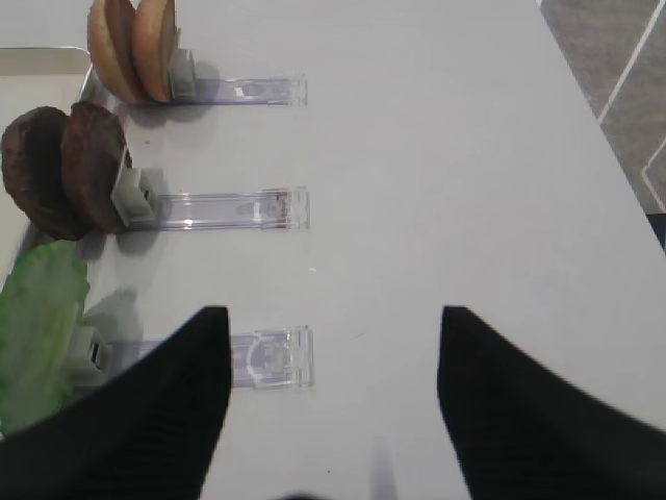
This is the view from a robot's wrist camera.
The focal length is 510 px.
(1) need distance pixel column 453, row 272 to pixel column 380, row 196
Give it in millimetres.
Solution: Around 84 millimetres, point to point.
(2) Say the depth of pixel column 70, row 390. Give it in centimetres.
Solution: 26.4 centimetres.
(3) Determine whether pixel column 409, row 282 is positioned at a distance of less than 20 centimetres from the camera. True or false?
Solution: False
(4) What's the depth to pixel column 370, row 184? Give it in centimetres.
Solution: That's 40.3 centimetres.
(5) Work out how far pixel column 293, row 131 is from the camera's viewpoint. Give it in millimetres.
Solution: 438 millimetres from the camera.
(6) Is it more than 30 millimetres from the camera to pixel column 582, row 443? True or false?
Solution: True
